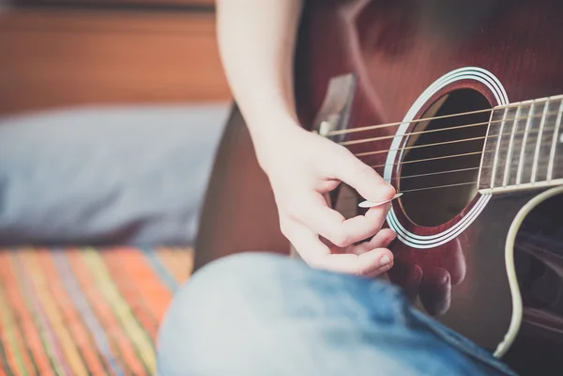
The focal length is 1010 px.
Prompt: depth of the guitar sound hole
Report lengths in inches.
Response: Depth: 26.6 in.

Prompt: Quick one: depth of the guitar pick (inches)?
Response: Roughly 26.3 in.

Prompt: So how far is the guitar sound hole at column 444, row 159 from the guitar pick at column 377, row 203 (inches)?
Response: About 2.1 in apart.

